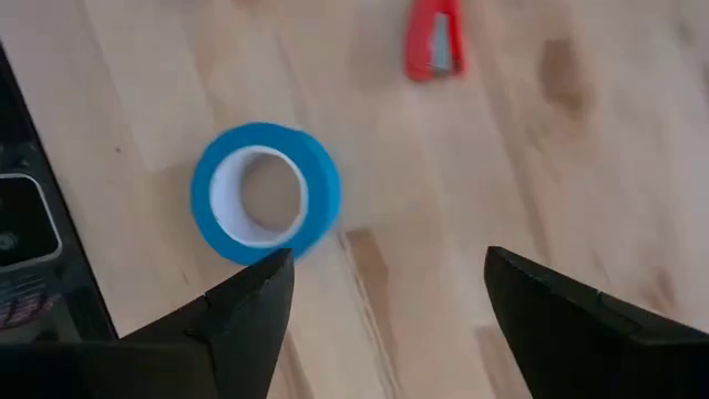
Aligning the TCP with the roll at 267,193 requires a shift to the left.
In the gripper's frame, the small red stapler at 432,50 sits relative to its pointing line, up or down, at 6.2 cm up.
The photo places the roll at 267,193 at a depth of 17.8 cm.
